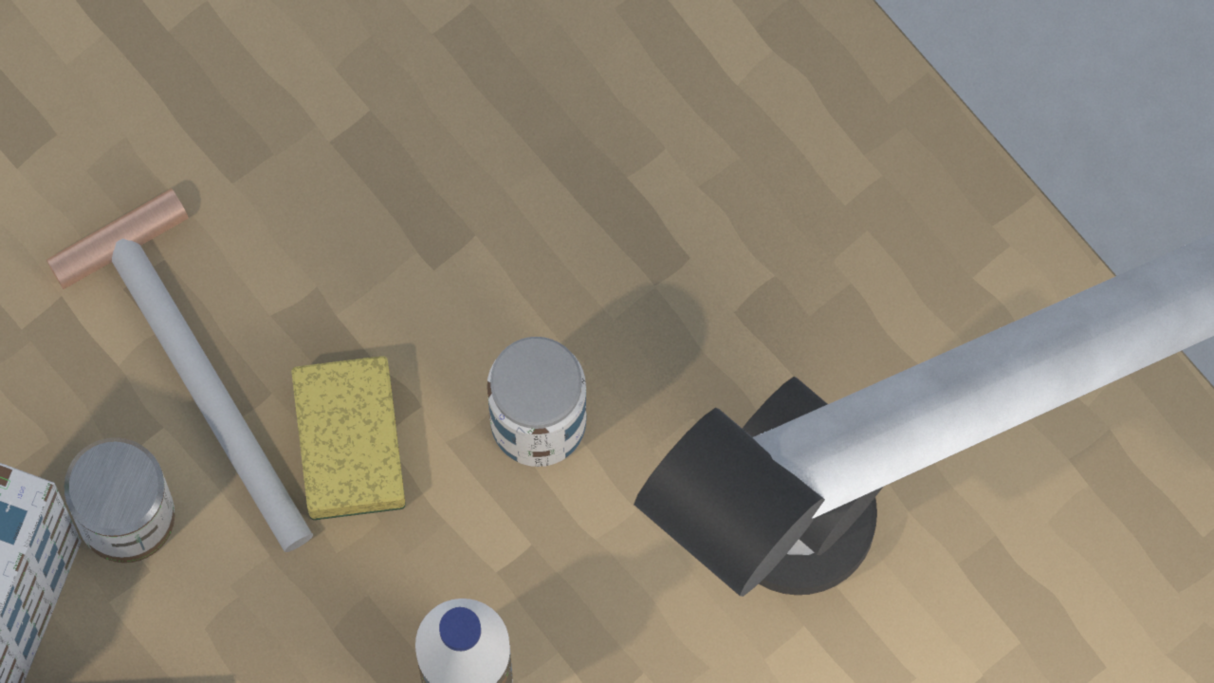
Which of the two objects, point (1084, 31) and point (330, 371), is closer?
point (330, 371)

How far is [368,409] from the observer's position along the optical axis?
408.6 cm

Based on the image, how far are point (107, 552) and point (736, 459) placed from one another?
604mm

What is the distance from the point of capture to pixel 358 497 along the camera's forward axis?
4.070 meters

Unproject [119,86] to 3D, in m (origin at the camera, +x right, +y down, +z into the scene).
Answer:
(-0.377, -0.197, 4.186)

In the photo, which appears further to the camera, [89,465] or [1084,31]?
[1084,31]

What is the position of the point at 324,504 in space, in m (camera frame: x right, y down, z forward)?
(-0.212, 0.122, 4.068)

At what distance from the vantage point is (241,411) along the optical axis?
13.529ft

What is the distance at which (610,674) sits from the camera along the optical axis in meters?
4.074

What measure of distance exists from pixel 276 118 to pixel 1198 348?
1201 millimetres

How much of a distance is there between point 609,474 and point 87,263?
429 millimetres

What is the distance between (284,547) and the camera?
4.080 m

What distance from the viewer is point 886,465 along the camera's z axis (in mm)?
3735

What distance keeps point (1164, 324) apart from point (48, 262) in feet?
2.862

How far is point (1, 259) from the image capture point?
4152mm

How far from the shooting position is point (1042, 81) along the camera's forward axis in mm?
5113

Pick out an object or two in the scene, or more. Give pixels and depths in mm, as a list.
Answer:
- hammer (183, 349): 4109 mm
- bottle (463, 644): 3859 mm
